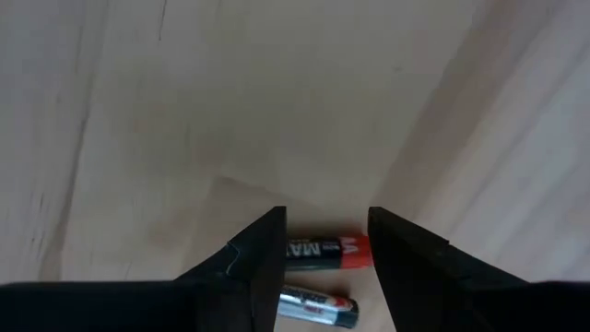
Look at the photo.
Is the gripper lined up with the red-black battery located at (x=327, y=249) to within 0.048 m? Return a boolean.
True

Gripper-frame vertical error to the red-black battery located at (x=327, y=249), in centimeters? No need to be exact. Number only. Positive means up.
-2

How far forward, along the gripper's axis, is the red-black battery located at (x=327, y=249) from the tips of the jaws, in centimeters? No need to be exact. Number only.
1

